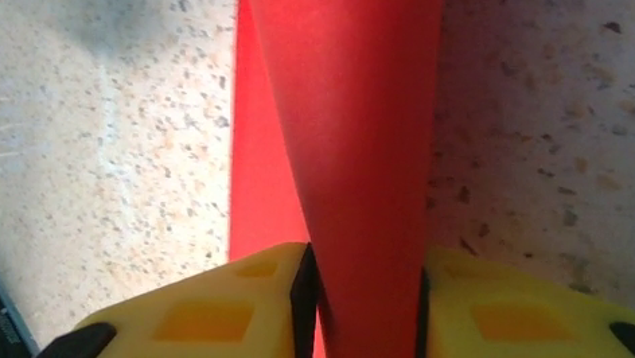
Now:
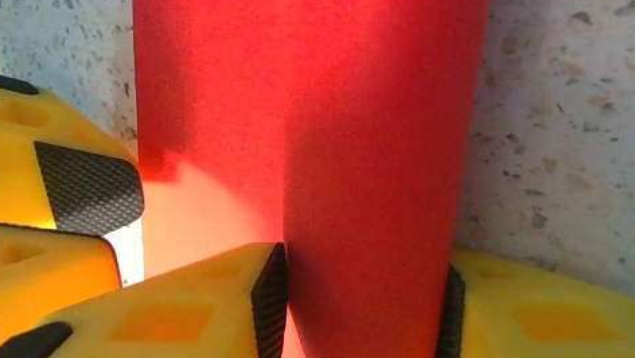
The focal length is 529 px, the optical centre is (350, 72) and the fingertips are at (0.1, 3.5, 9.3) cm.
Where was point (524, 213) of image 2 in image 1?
[556, 210]
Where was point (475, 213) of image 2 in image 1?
[512, 208]
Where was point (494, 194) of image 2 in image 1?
[530, 191]
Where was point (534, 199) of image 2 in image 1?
[566, 198]
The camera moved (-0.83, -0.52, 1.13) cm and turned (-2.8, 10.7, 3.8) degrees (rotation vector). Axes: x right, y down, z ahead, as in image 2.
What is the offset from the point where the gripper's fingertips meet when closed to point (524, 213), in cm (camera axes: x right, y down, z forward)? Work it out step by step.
Match in image 1: (556, 210)
Lens distortion: small
Without the rotation = (556, 210) rotated by (2.8, -10.7, -3.8) degrees = (454, 166)
Shift in x = 454 - 524 = -70 px
Pixels from centre = 454 - 350 = 104 px
Depth = (focal length * move right - pixels from centre * move ahead) / shift = (529 * (-0.83) - 104 * 1.13) / (-70) = (-439.07 - 117.52) / (-70) = -556.59 / (-70) = 8.0 cm
Right of the camera = (x - centre x) * depth / focal length = (524 - 350) * 8.0 / 529 = 2.6 cm
Down from the camera = (y - centre y) * depth / focal length = (213 - 72) * 8.0 / 529 = 2.1 cm
Offset = (right, down, depth) - fingertips = (2.6, 2.1, 8.0) - (0.1, 3.5, 9.3) = (2.5, -1.4, -1.3) cm
Between the fingers? maybe
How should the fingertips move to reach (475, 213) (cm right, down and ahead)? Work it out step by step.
Match in image 1: (512, 208)
Lens distortion: small
Without the rotation = (512, 208) rotated by (2.8, -10.7, -3.8) degrees = (415, 169)
Shift in x = 415 - 475 = -60 px
Pixels from centre = 415 - 350 = 65 px
Depth = (focal length * move right - pixels from centre * move ahead) / shift = (529 * (-0.83) - 65 * 1.13) / (-60) = (-439.07 - 73.45) / (-60) = -512.52 / (-60) = 8.5 cm
Right of the camera = (x - centre x) * depth / focal length = (475 - 350) * 8.5 / 529 = 2.0 cm
Down from the camera = (y - centre y) * depth / focal length = (213 - 72) * 8.5 / 529 = 2.3 cm
Offset = (right, down, depth) - fingertips = (2.0, 2.3, 8.5) - (0.1, 3.5, 9.3) = (1.9, -1.2, -0.8) cm
Between the fingers? maybe
